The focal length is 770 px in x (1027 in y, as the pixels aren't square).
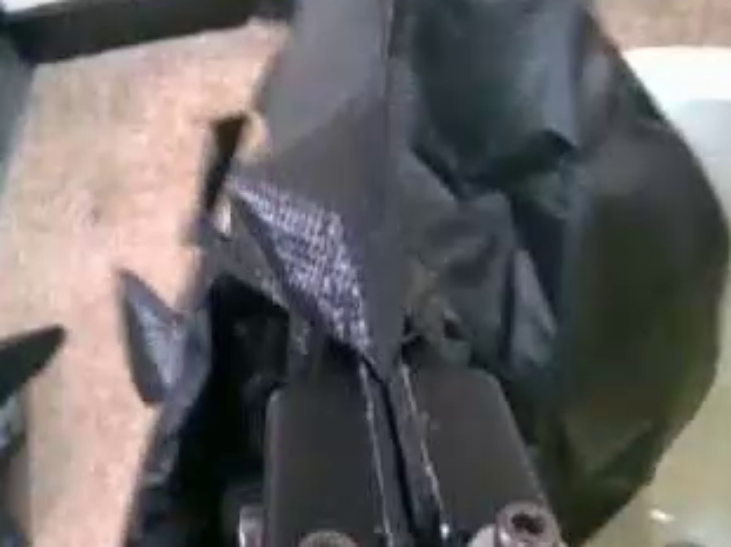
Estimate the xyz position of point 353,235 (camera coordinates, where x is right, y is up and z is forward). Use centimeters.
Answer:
(-0.2, 0.4, 12.0)

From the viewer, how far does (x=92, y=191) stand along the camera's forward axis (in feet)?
2.31

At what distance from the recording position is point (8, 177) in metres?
0.76

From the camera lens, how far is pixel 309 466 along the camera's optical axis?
0.330ft

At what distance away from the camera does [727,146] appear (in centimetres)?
25.3

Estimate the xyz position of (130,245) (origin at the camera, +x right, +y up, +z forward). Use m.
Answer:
(-0.211, 0.019, 0.667)

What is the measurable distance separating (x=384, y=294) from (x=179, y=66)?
64.2cm

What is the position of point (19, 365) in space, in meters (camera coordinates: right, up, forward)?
(-0.138, -0.027, 0.290)

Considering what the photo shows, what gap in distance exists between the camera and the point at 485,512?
0.09 metres

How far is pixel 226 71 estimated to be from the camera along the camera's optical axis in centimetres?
69.6

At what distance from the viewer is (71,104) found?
0.75 m

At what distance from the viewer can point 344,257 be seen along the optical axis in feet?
0.39

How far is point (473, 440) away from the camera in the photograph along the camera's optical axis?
10.4cm
